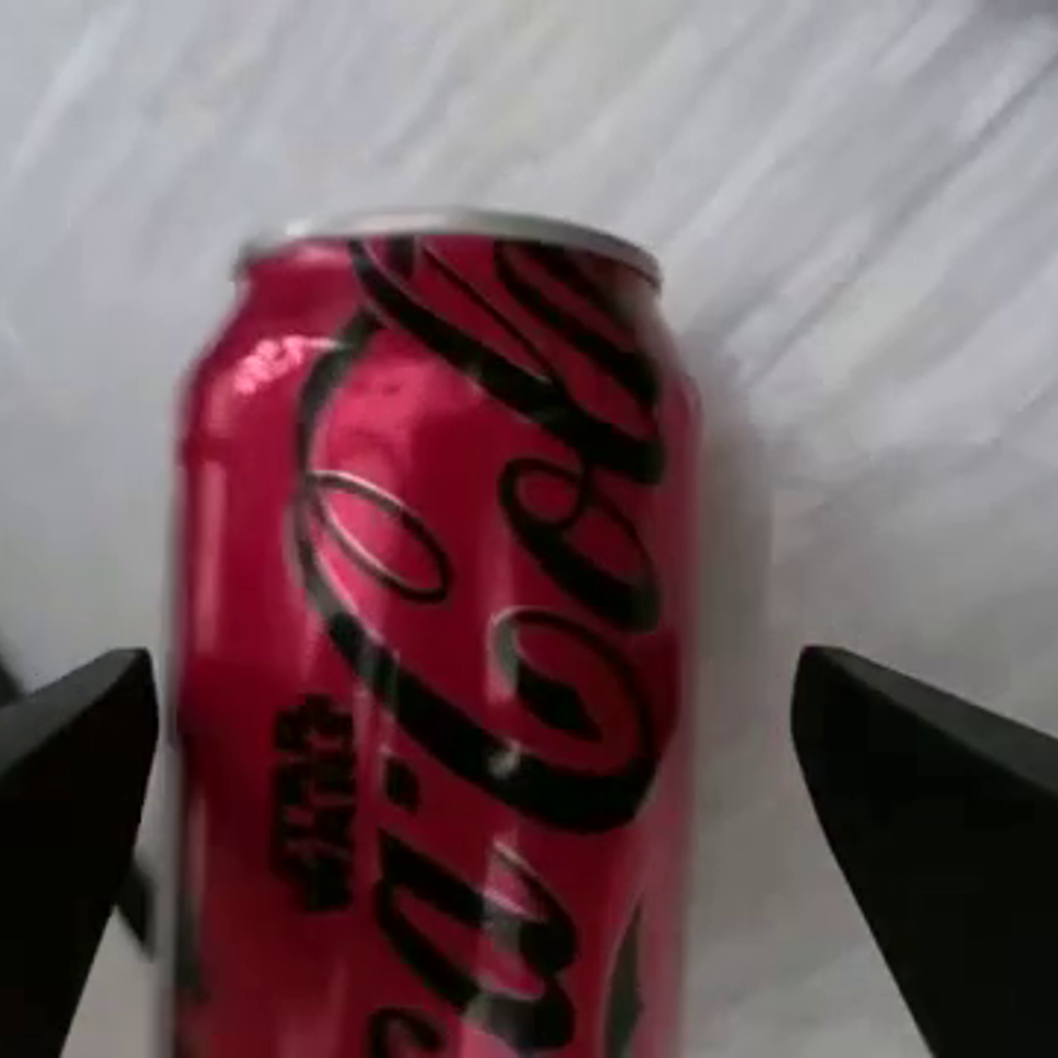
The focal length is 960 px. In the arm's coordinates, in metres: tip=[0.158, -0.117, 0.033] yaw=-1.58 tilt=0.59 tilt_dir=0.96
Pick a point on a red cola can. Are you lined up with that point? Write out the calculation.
Red cola can: pixel (445, 636)
Where the gripper would land: (488, 691)
Error right in the picture ≈ 0.003 m
Error up in the picture ≈ 0.009 m
Picture right, in the arm's axes = (cos(yaw), sin(yaw)) = (cos(-1.58), sin(-1.58)) = (-0.009, -1.000)
Picture up, in the arm's axes = (-sin(yaw), cos(yaw)) = (1.000, -0.009)
Move = error right × picture right + error up × picture up = 0.003 × (-0.009, -1.000) + 0.009 × (1.000, -0.009) = (0.009, -0.003) m
New position = tip + move = (0.158, -0.117) + (0.009, -0.003) = (0.167, -0.120) m
Length of the move = √(0.009² + (-0.003)²) = 0.009 m
Lined up (within 0.02 m)? 0.009 < 0.02, so yes
